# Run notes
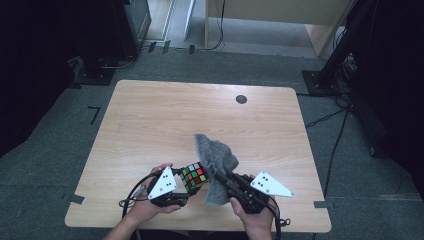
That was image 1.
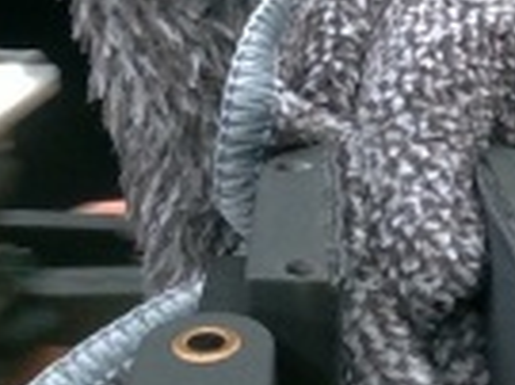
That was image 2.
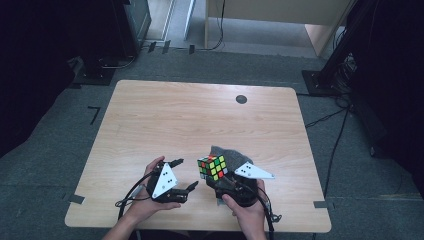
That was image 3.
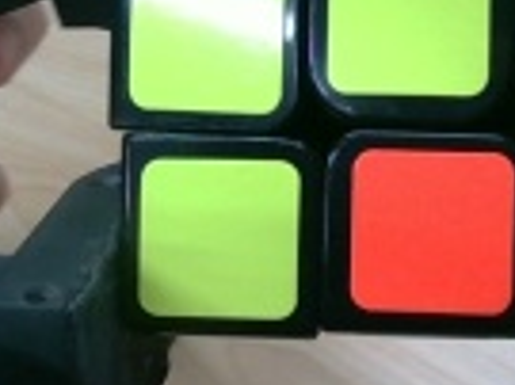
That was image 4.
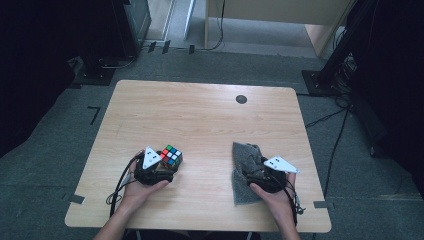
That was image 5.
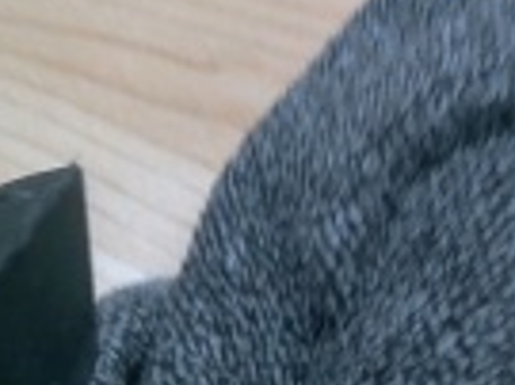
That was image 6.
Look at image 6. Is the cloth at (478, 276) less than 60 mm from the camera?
no
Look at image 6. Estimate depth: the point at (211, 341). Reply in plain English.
The point at (211, 341) lies at roughly 136 mm from the camera.
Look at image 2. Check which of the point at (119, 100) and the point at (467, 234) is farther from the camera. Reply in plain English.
Ranking the point at (119, 100) and the point at (467, 234) by depth, the farther comes out as the point at (119, 100).
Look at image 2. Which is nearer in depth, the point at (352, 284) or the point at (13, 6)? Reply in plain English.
The point at (352, 284) and the point at (13, 6) differ in depth, and the closer of them is the point at (352, 284).
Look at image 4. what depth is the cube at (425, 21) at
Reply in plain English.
Along the camera's viewing axis, the cube at (425, 21) is 76 mm out.
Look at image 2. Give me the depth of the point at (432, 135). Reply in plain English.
The point at (432, 135) appears at a camera distance of 92 mm.
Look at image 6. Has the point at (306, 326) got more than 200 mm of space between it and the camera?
no
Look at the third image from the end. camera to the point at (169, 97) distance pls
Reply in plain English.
The distance from the camera to the point at (169, 97) is 81 mm.
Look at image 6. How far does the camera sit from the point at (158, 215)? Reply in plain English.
By my estimate, the point at (158, 215) is 188 mm from the camera.
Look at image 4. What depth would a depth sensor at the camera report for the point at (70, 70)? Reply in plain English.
From the lens, the point at (70, 70) is about 407 mm away.
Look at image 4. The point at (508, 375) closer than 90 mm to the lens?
no
